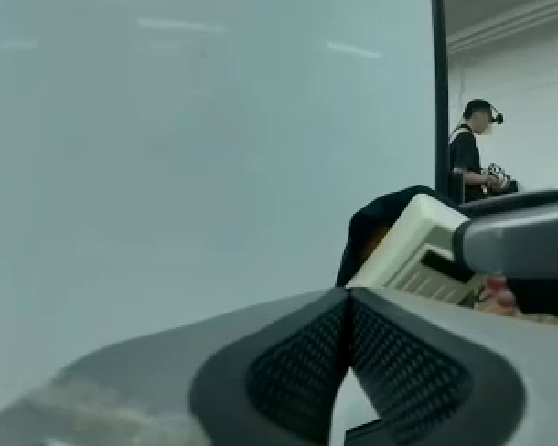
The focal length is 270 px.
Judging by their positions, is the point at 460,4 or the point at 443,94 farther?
the point at 460,4

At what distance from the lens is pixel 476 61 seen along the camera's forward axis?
7.617ft

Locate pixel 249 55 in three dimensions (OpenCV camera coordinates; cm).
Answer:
(-3.3, -15.0, 22.5)

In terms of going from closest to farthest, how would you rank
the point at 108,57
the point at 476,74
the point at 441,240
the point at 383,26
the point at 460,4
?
the point at 441,240
the point at 108,57
the point at 383,26
the point at 460,4
the point at 476,74

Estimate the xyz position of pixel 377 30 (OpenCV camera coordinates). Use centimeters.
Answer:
(10.4, -21.0, 23.9)

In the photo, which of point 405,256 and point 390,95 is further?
point 390,95

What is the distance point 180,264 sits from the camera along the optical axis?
254 millimetres

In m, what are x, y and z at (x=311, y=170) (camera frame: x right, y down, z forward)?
(0.031, -0.049, 0.261)

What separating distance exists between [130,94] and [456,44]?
3.758 meters

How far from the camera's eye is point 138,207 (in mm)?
235

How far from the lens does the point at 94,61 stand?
0.650 ft

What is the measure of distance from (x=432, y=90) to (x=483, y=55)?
11.111ft

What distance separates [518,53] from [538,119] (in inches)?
31.73

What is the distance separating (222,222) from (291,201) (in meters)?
0.066

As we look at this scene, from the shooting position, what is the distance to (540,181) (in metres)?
1.919

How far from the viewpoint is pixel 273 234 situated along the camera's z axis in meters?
0.267

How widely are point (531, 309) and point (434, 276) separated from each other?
99 millimetres

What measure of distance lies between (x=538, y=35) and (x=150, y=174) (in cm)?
351.0

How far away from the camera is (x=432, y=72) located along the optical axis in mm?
259

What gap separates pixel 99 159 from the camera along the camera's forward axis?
0.219 meters

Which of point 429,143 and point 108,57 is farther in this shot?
point 429,143

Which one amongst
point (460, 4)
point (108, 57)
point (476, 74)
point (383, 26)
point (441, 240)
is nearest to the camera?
point (441, 240)

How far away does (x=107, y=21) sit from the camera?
191 millimetres
